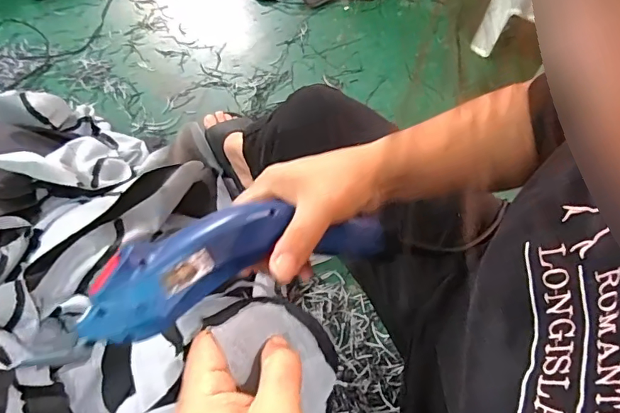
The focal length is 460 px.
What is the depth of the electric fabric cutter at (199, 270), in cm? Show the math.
Opposite edges: (27, 351), (379, 219)
Physical size parallel to the image plane: about 25.0 cm
Size in pixels = sqrt((379 - 27)^2 + (351 - 219)^2) = 376 px
Distance = focal length * physical size / size in pixels = 460 * 25.0 / 376 = 30.6 cm
